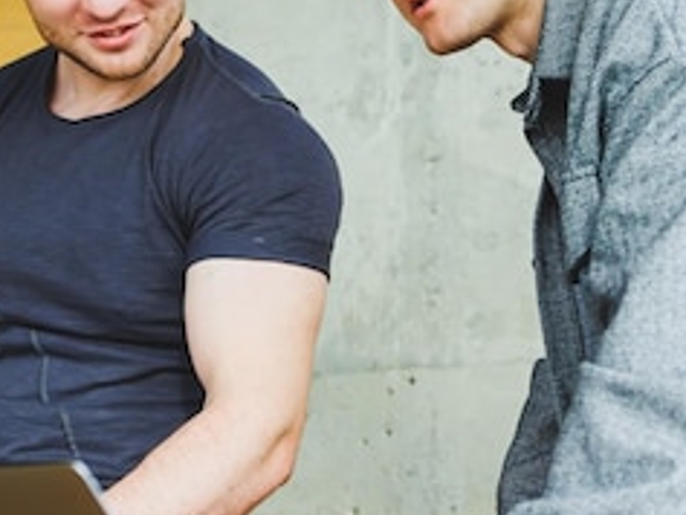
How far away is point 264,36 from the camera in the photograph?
8.75 feet

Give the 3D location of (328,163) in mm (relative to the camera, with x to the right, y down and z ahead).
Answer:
(-15, -97, 1808)

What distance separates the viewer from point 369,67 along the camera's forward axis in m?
2.62

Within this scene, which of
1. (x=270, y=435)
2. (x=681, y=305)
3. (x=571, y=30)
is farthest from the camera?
(x=270, y=435)

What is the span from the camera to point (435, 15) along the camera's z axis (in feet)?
4.94

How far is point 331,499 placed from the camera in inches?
99.2

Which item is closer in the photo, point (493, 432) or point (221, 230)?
point (221, 230)

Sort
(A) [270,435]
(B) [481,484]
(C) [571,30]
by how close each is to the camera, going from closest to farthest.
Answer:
(C) [571,30] → (A) [270,435] → (B) [481,484]

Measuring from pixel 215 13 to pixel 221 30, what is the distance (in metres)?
0.03

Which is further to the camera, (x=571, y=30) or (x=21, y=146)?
(x=21, y=146)

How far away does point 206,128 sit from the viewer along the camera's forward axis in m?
1.79

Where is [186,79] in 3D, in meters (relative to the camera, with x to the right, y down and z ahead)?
(-0.17, -0.19, 1.86)

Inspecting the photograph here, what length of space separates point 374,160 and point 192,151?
33.0 inches

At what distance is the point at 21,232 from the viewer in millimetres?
1812

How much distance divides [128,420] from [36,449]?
0.09 meters

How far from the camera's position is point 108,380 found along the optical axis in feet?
5.75

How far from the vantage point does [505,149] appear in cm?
256

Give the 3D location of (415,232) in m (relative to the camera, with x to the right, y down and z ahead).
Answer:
(0.11, -0.04, 2.56)

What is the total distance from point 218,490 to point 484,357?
38.6 inches

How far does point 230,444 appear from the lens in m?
1.61

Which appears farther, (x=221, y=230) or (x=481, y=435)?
(x=481, y=435)

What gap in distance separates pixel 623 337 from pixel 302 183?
2.45 feet

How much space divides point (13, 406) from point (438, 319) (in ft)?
2.98
